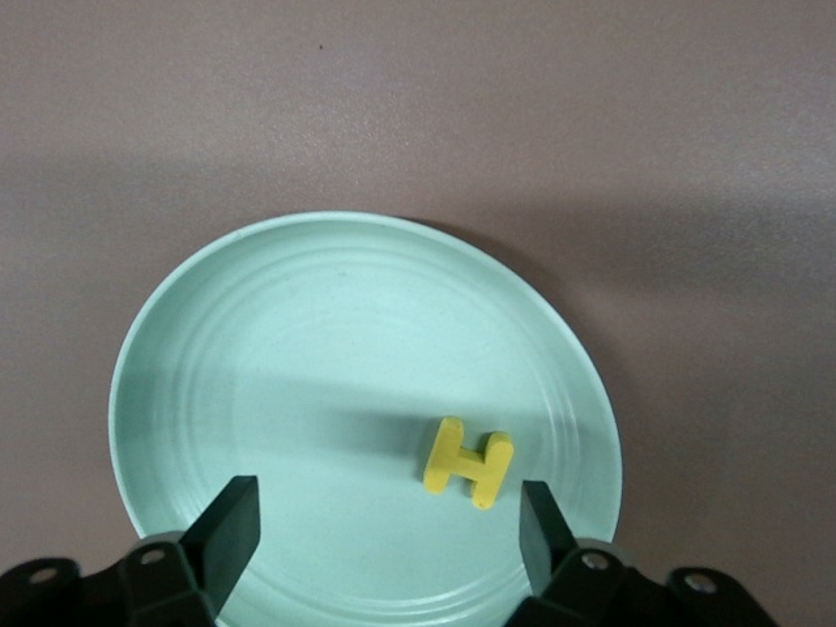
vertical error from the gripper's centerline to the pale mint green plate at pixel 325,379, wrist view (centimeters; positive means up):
3
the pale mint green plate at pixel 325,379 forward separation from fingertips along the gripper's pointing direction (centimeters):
5
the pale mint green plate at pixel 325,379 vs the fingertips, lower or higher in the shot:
higher
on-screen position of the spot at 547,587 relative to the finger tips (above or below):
below
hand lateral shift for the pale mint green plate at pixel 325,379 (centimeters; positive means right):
-3
